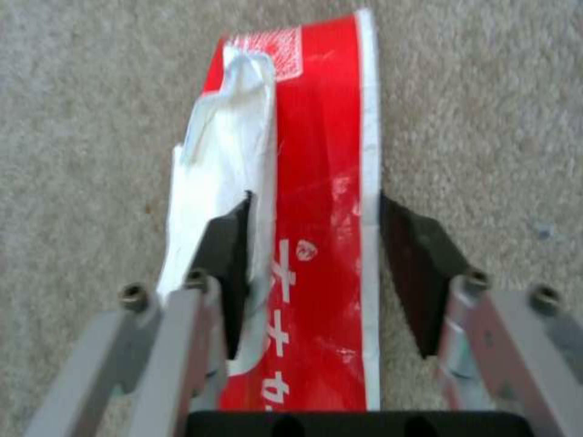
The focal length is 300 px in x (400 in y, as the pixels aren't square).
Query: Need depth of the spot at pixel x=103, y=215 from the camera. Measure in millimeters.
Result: Estimated at 166 mm.
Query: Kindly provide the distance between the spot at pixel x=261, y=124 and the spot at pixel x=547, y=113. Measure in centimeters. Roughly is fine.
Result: I get 12 cm.
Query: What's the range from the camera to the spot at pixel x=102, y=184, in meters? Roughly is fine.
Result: I'd estimate 0.17 m.
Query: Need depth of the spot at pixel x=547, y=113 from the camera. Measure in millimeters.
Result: It's roughly 127 mm from the lens.
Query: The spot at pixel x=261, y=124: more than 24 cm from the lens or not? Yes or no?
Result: no
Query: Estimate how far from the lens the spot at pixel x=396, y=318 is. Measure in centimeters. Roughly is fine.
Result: Roughly 13 cm.
